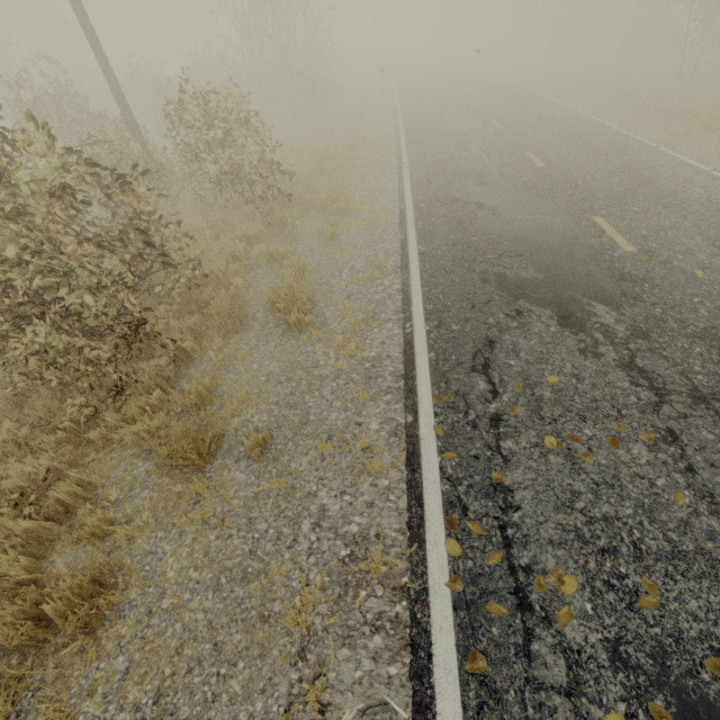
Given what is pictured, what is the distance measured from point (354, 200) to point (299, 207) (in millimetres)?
1478

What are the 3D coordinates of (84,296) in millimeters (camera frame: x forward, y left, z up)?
(4477, 3420, 790)

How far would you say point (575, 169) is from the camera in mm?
9352

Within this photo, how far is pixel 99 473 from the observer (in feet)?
14.3

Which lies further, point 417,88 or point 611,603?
point 417,88

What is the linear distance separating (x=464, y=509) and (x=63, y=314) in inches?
205

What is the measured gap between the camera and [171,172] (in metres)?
11.6

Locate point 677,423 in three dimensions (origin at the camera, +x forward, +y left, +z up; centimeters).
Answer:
(362, -320, -64)

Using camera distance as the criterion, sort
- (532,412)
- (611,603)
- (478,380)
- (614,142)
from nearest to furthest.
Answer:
(611,603), (532,412), (478,380), (614,142)

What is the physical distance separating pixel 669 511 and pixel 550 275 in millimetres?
3892

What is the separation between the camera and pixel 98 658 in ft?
9.49

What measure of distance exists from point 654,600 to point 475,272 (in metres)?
4.85

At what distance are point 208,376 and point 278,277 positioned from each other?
306cm

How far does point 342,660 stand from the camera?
107 inches

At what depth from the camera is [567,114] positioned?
566 inches

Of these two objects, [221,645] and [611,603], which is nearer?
[611,603]

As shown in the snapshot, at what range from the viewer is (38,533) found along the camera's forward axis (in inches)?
145

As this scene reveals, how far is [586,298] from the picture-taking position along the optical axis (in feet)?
17.3

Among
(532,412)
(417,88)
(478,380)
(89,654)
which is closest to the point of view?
(89,654)

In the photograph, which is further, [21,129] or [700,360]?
[21,129]

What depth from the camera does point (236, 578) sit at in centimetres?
322

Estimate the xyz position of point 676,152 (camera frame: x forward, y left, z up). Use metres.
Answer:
(10.30, -9.06, 5.94)

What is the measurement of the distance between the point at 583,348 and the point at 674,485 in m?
1.86
